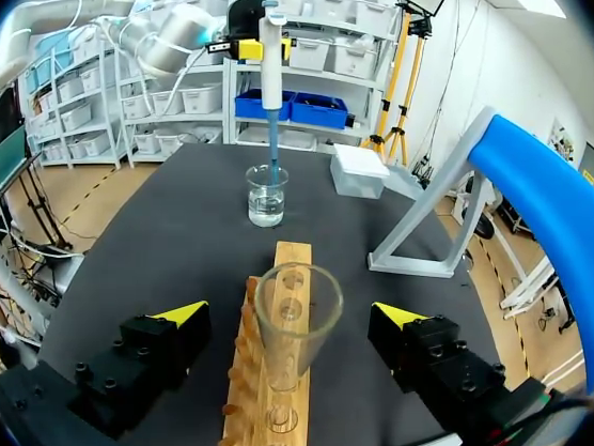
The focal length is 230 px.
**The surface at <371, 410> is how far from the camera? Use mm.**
Close to 169 millimetres.

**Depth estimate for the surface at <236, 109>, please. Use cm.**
The surface at <236, 109> sits about 152.3 centimetres away.

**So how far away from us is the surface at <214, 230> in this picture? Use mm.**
348 millimetres from the camera.

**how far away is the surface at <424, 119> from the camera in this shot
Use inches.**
75.7 inches.

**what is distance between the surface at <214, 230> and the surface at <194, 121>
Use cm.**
202.7 centimetres or so.

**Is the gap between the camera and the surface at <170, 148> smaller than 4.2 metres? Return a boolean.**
True

